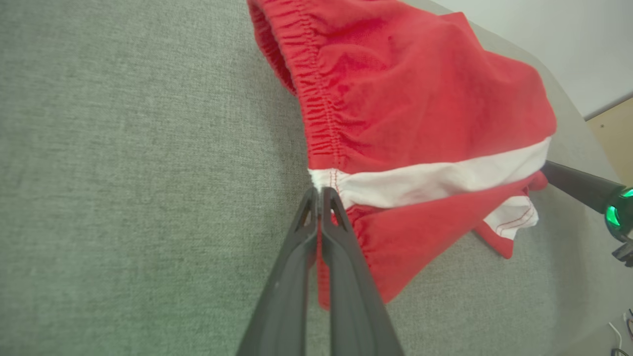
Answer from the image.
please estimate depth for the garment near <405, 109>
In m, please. 0.12
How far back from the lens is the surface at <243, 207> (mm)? 122
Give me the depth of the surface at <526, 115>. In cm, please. 14
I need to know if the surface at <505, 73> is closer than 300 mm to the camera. Yes.
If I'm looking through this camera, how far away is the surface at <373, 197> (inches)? 5
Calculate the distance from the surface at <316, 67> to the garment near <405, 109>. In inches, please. 2
